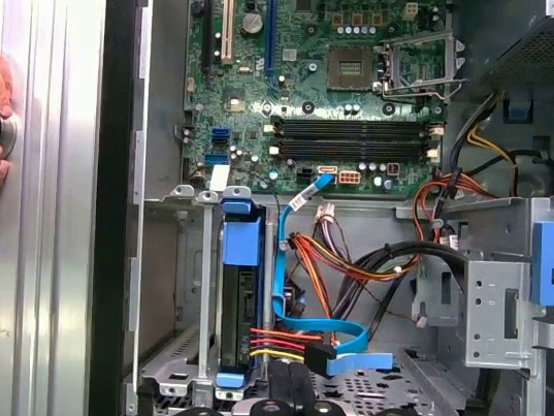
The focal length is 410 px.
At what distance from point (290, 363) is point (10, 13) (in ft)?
1.573

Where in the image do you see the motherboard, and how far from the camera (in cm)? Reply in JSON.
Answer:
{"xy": [328, 82], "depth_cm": 38.6}

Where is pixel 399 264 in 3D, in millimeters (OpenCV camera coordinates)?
(109, 51, 367)

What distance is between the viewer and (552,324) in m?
0.224

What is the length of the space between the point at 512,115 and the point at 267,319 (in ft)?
0.996

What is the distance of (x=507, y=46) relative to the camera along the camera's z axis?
0.286 meters

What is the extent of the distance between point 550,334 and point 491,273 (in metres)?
0.044

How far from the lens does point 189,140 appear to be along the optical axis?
38.4cm

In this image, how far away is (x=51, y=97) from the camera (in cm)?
42.2

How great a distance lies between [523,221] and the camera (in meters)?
0.240

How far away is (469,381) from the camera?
0.301 meters

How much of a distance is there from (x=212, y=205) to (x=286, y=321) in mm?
104

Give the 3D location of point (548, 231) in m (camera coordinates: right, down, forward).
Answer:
(0.146, 0.013, 0.223)

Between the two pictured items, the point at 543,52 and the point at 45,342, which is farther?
the point at 45,342

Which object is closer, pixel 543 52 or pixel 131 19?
pixel 131 19

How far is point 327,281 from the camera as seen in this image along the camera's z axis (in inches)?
15.46

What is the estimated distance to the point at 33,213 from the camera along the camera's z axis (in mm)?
418

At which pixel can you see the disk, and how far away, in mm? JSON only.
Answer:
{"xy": [238, 282], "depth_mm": 249}

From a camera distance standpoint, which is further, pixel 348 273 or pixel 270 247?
pixel 348 273
